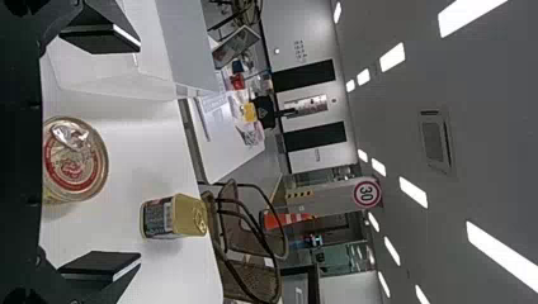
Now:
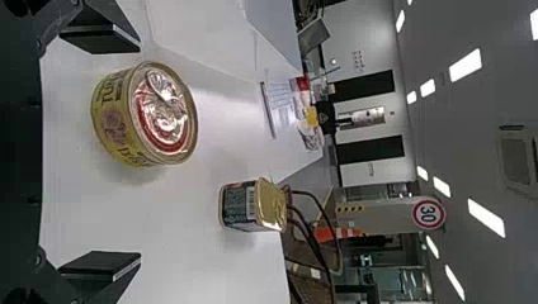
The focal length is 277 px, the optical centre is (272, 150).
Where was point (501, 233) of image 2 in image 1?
[425, 205]
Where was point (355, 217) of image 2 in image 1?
[304, 201]
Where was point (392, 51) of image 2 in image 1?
[331, 41]
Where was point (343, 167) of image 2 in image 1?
[291, 154]
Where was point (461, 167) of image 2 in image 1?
[393, 149]
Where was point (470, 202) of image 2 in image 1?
[401, 179]
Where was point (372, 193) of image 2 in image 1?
[320, 177]
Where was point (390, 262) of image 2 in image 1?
[338, 240]
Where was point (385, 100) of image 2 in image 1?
[327, 89]
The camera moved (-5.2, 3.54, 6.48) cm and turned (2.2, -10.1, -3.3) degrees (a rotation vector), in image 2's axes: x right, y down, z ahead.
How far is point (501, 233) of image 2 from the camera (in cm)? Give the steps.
In image 1: (425, 205)
Lens distortion: small
Without the rotation = (425, 205) rotated by (-2.2, 10.1, 3.3) degrees = (494, 235)
Shift in x = 494 − 501 = -7 px, too small to triangulate
Depth ≈ 346.8 cm
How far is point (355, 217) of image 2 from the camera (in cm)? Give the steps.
In image 1: (304, 201)
Lens distortion: small
Without the rotation = (304, 201) rotated by (-2.2, 10.1, 3.3) degrees = (352, 217)
Shift in x = 352 − 355 = -3 px, too small to triangulate
Depth ≈ 441.1 cm
